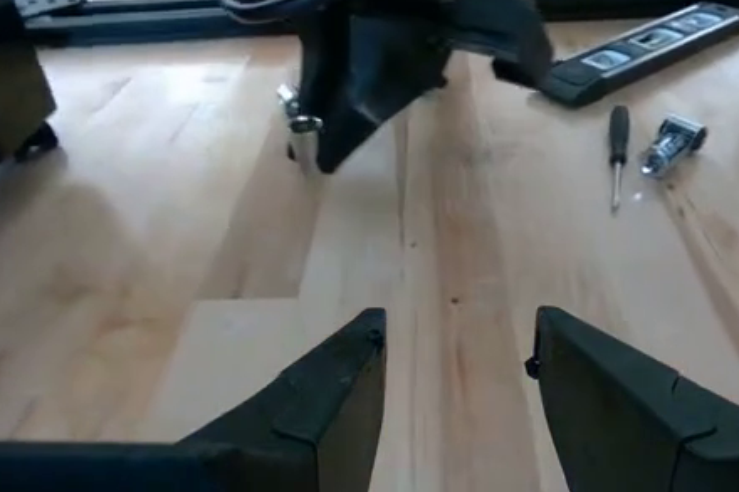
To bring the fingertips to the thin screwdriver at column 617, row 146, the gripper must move 9.8 centimetres to the right, 0.1 centimetres up and 20.0 centimetres forward.
